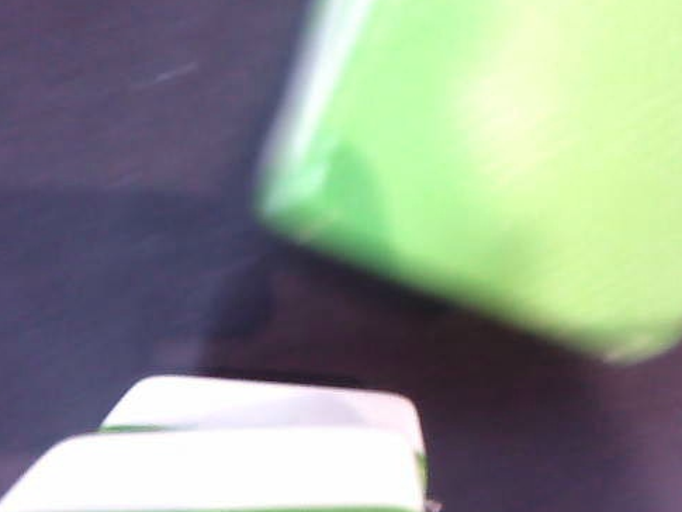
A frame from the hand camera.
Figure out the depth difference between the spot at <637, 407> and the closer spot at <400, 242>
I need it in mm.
About 64 mm
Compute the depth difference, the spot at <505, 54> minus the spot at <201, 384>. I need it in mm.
About -35 mm
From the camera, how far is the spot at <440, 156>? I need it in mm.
About 60 mm
